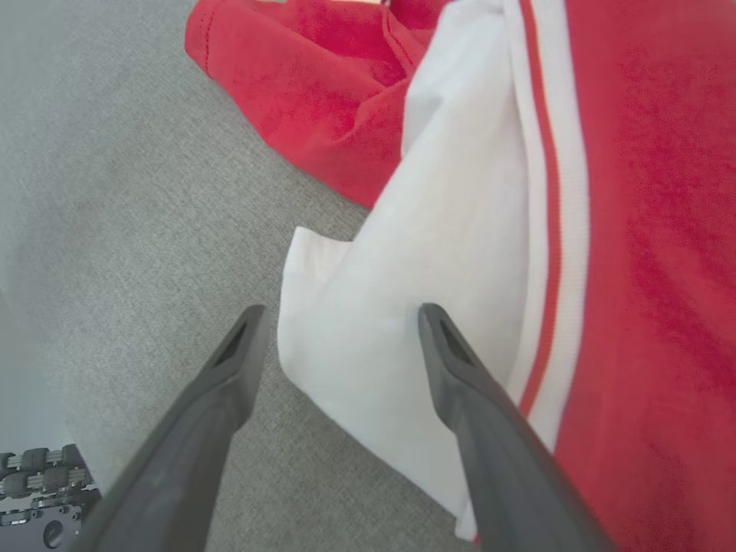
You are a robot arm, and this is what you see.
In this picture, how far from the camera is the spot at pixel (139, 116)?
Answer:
Roughly 7.7 in
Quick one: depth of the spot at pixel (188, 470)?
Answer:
Roughly 2.4 in
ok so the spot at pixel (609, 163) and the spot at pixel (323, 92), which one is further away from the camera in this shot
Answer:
The spot at pixel (323, 92)
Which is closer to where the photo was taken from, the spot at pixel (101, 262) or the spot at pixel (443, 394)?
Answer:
The spot at pixel (443, 394)
